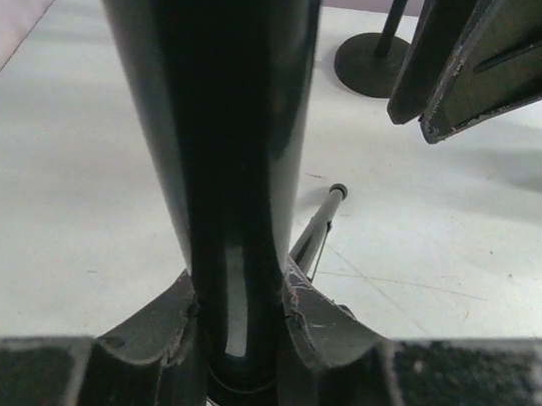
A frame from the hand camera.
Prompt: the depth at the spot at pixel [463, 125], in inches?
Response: 8.1 inches.

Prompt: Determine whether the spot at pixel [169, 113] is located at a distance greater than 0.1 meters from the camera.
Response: No.

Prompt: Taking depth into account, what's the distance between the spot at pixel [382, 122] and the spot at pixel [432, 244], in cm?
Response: 16.6 centimeters.

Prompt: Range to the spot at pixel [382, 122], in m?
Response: 0.519 meters.

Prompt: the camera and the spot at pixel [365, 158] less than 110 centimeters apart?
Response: Yes.

